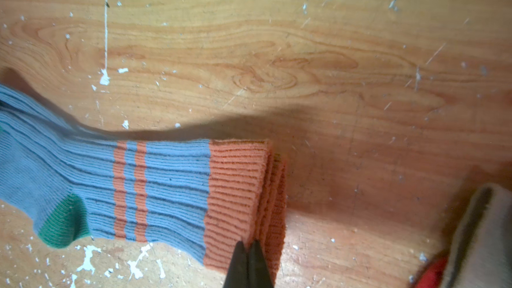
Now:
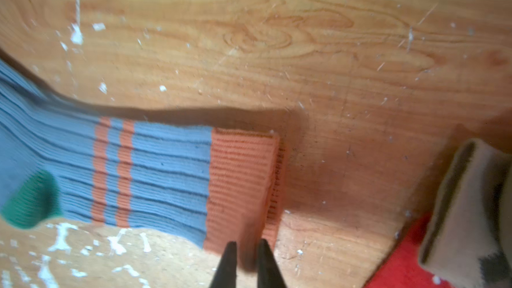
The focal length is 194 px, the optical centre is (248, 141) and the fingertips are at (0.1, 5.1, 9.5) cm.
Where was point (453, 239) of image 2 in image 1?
out of view
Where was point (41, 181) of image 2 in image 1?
[70, 204]
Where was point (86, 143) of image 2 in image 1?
[106, 166]
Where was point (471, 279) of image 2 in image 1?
out of view
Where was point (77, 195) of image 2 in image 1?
[101, 214]
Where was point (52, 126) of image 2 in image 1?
[78, 154]
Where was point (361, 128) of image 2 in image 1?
[369, 166]
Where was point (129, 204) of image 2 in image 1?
[146, 219]
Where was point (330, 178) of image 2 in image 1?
[338, 216]
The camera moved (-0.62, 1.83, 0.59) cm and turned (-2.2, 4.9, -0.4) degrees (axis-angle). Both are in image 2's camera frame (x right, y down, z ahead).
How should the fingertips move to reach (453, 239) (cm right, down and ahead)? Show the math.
In image 1: out of view, so can't triangulate
Depth ≈ 10.4 cm
Right of the camera ≈ 11.0 cm
Down from the camera ≈ 4.9 cm
Offset = (right, down, depth) - fingertips = (11.0, 4.9, 10.4) - (0.1, 5.1, 9.5) = (10.9, -0.2, 0.9) cm
Between the fingers? no
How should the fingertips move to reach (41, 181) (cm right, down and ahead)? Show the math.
In image 1: (70, 204)
Lens distortion: small, but non-square pixels can throw off triangulation
Depth ≈ 15.1 cm
Right of the camera ≈ -16.2 cm
Down from the camera ≈ 2.9 cm
Offset = (right, down, depth) - fingertips = (-16.2, 2.9, 15.1) - (0.1, 5.1, 9.5) = (-16.3, -2.2, 5.6) cm
Between the fingers? no
